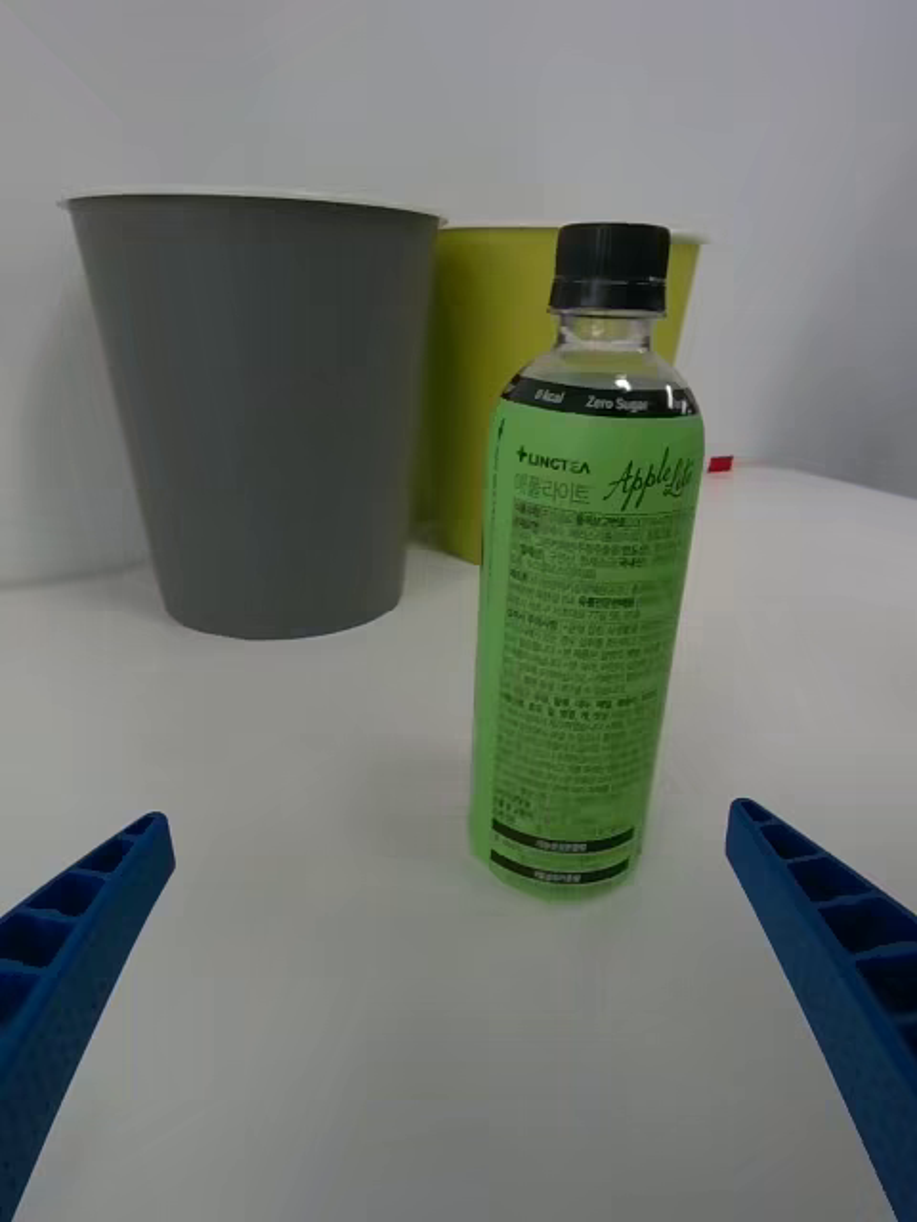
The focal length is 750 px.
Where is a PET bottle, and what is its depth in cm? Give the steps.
Pixel: (585, 573)
Opposite edges: (553, 894), (618, 225)
Size in pixels = √((618 − 553)² + (894 − 225)²) = 672 px
Physical size ≈ 19.8 cm
Distance from the camera = focal length × physical size ÷ size in pixels = 750 × 19.8 ÷ 672 = 22.1 cm
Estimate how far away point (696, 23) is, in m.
0.654
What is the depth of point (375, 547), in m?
0.443
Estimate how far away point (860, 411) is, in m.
0.969
